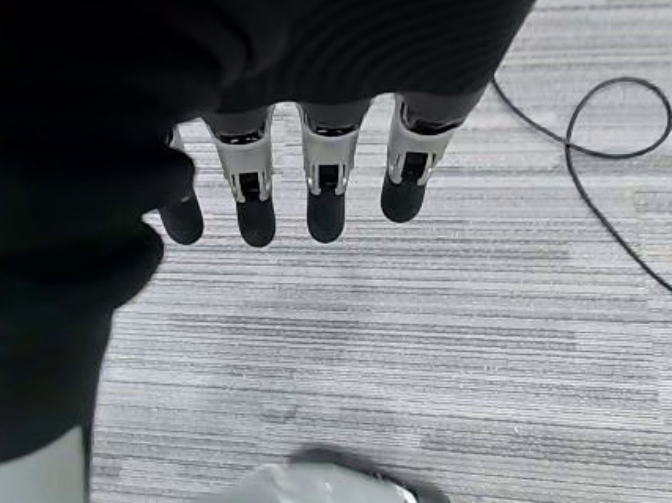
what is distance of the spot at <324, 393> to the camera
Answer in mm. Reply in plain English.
The depth is 596 mm.
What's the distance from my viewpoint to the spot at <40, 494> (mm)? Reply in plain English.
60 mm or so.
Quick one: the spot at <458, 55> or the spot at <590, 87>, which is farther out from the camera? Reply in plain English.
That's the spot at <590, 87>.
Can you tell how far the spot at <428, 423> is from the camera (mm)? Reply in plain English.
Close to 577 mm.
